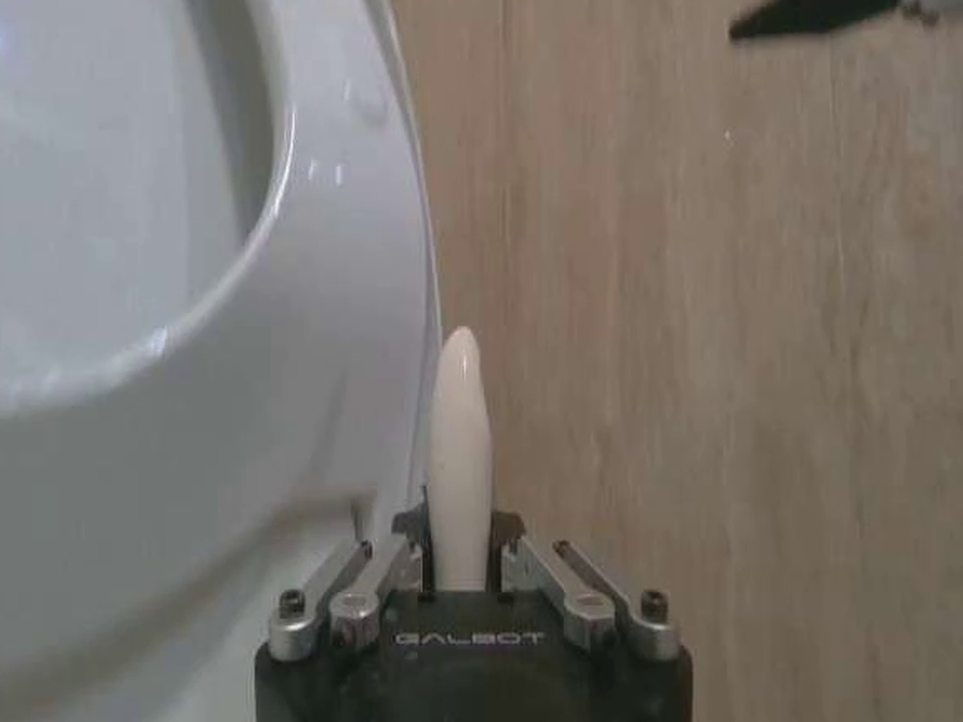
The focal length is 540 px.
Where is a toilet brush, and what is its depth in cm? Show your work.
Pixel: (458, 453)
Edge pixels: (428, 457), (492, 461)
Size in pixels = √((492 - 428)² + (461 - 457)²) = 64 px
Actual size ≈ 2.1 cm
Distance = focal length · actual size / size in pixels = 540 · 2.1 / 64 = 17.7 cm
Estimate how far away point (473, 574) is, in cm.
16.7
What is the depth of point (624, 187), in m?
0.553
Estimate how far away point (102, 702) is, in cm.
19.3
